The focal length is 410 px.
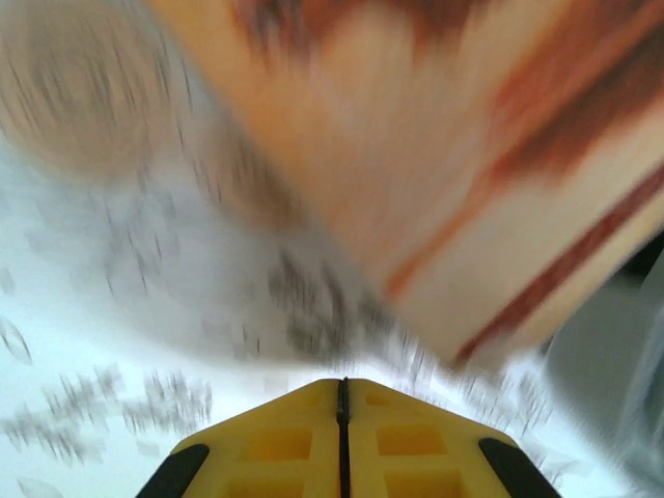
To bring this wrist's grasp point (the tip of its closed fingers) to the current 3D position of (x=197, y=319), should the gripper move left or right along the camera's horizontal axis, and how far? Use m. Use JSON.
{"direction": "left", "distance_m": 0.035}

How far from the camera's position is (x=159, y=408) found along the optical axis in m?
0.10

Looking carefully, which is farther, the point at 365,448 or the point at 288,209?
the point at 288,209

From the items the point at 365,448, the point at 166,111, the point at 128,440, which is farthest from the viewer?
the point at 128,440

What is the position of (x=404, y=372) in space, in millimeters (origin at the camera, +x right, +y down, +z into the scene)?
(18, 32, 106)

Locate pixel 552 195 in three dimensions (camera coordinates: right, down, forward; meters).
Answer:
(0.052, -0.013, 0.096)

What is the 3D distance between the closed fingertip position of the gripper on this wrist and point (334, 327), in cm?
1.7

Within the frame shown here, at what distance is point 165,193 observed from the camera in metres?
0.09

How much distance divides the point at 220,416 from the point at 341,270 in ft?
0.17

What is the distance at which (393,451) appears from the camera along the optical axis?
7.0 centimetres

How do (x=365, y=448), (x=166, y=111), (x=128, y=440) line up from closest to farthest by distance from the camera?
(x=365, y=448)
(x=166, y=111)
(x=128, y=440)

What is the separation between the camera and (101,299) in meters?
0.09

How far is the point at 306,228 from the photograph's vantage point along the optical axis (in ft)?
0.31

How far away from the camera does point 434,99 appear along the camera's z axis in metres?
0.09

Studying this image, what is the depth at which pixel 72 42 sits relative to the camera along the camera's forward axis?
7.9cm

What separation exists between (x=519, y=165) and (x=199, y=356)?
0.293 feet

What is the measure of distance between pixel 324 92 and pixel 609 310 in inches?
3.63

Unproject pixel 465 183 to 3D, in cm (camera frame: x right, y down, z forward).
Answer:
(3.0, -1.5, 9.3)

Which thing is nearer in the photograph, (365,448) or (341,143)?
(365,448)

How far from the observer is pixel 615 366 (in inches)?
4.38

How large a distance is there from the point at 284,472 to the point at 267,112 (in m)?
0.07

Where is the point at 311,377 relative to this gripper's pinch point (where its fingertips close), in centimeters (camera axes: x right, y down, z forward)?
(-0.8, -0.1, 1.0)

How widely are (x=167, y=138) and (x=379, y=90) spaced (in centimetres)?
4.6

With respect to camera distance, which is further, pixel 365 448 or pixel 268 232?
pixel 268 232

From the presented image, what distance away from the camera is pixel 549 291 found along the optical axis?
0.338ft

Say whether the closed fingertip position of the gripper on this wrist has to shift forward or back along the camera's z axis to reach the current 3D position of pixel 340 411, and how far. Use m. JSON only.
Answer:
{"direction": "back", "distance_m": 0.021}

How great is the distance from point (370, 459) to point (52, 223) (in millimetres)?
82
